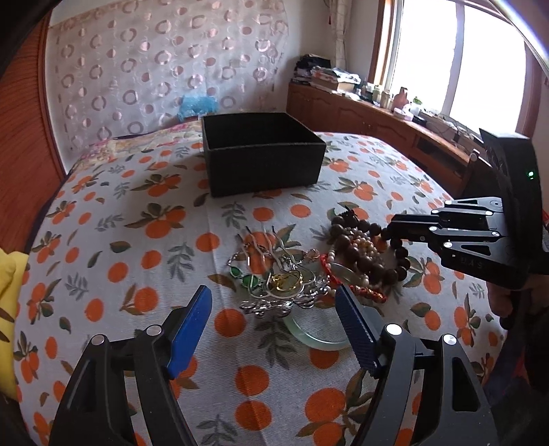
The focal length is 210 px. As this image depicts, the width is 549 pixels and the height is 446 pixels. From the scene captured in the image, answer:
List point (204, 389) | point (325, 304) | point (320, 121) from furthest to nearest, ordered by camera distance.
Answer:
point (320, 121)
point (325, 304)
point (204, 389)

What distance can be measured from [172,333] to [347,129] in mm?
1744

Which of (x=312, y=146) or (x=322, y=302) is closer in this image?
(x=322, y=302)

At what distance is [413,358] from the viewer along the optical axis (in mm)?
52

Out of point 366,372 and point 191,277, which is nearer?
point 366,372

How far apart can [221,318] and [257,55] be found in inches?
87.04

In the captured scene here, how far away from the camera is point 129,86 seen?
1.168 metres

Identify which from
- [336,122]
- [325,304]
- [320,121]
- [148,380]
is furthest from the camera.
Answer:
[320,121]

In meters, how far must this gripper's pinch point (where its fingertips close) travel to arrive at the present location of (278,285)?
0.017

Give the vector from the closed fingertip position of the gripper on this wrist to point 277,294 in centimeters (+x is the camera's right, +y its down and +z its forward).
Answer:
(0.3, 0.6, 0.8)

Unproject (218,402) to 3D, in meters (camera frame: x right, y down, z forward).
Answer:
(-0.033, 0.101, 0.093)

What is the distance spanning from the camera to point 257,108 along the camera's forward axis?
188.7cm

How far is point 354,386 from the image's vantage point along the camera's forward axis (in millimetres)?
105

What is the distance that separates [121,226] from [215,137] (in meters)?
0.178

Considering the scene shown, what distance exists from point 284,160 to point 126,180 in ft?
0.697

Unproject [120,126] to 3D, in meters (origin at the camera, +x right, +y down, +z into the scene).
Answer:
(-1.402, -0.980, 1.369)

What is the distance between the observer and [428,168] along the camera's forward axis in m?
0.984

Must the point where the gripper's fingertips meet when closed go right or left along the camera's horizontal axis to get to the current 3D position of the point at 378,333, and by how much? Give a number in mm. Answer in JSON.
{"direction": "right", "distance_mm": 42}

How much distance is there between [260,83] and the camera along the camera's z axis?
170.8 cm

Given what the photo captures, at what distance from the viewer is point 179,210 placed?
199 mm

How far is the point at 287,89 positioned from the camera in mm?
1875

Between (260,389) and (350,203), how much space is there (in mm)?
209

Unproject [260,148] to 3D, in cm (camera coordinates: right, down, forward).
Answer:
(-1.3, -8.1, 19.0)

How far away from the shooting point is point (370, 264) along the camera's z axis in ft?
0.520

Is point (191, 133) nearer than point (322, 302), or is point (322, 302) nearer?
point (322, 302)

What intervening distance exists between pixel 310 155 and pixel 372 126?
4.545ft

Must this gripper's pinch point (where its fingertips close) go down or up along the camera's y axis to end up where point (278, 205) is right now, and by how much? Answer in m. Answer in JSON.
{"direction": "up", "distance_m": 0.064}
